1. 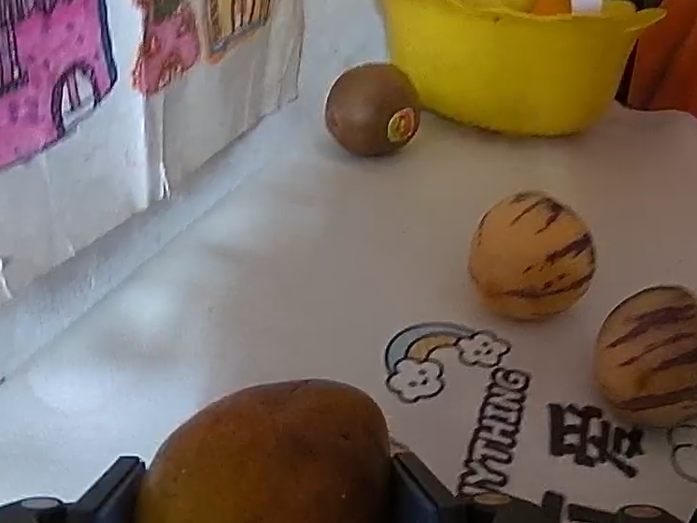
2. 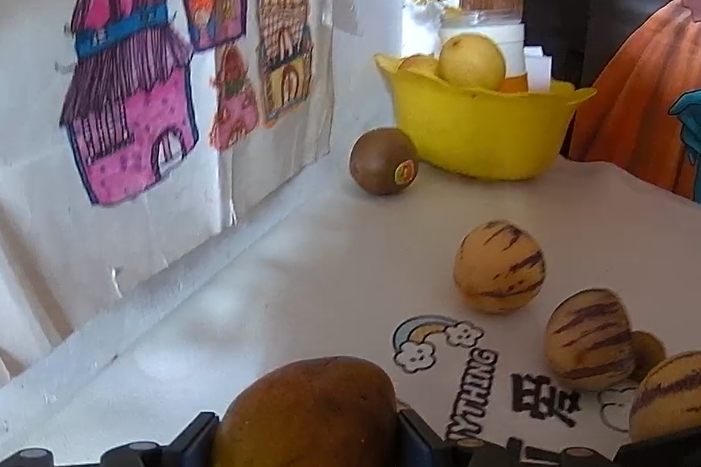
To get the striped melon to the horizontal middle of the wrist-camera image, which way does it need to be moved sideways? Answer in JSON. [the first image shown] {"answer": "left"}
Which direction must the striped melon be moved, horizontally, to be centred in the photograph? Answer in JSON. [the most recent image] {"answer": "left"}
